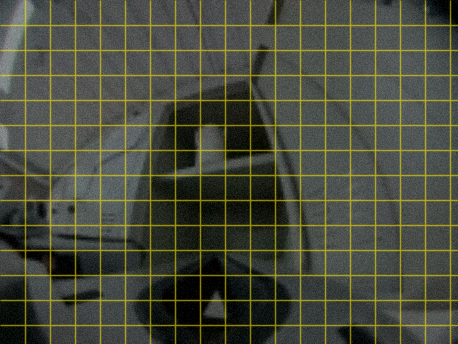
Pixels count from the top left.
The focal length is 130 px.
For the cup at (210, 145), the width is 0.071 metres.
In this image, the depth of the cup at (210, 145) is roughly 0.278 metres.
